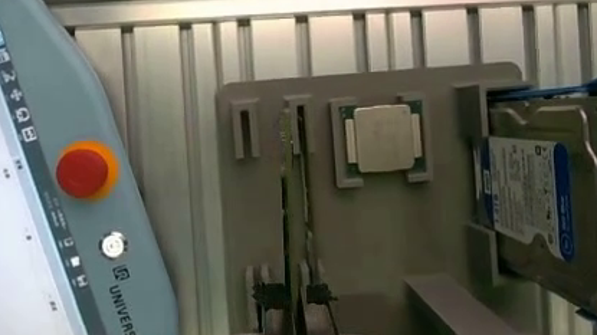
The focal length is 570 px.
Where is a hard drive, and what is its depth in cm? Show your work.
Position in the image: (568, 161)
Endpoints: (572, 97), (575, 304)
Size in the image = sqrt((575 - 572)^2 + (304 - 97)^2) = 207 px
Real size: about 10.2 cm
Distance = focal length * real size / size in the image = 570 * 10.2 / 207 = 28.1 cm
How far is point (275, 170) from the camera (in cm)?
38.2
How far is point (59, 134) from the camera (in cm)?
35.1
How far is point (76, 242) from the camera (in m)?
0.355
